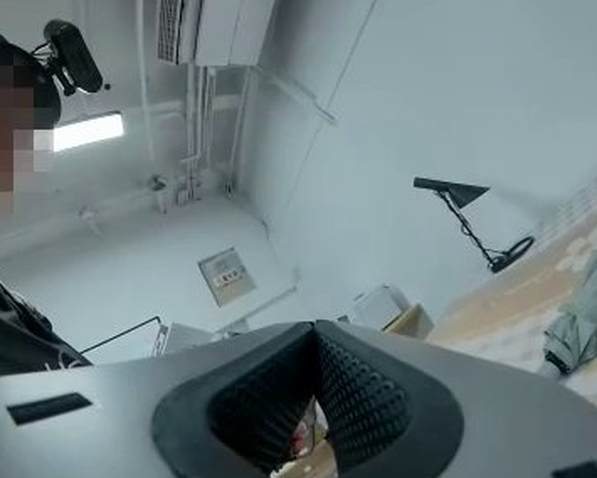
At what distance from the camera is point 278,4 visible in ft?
4.767

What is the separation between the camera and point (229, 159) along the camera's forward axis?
2.788 meters

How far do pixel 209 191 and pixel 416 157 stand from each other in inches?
97.58

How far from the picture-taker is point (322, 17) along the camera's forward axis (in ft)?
4.064

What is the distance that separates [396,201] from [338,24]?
113.9cm

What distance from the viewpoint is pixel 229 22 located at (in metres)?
1.267

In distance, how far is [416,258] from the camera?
148.0cm

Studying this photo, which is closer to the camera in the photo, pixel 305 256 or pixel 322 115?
pixel 322 115

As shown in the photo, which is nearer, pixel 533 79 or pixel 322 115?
pixel 533 79

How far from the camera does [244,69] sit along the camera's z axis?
6.425 ft

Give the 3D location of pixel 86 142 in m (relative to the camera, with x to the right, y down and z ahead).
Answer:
(-1.439, -0.590, 1.363)

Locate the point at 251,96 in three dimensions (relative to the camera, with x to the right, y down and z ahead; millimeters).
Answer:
(-460, -1314, 2129)

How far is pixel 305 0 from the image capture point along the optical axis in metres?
1.262

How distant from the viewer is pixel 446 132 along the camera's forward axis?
1021 mm

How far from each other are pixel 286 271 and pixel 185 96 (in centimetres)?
205.1

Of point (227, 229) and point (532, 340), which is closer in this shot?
point (532, 340)

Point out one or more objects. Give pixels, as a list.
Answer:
- umbrella (587, 313)

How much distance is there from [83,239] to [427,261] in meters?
3.165
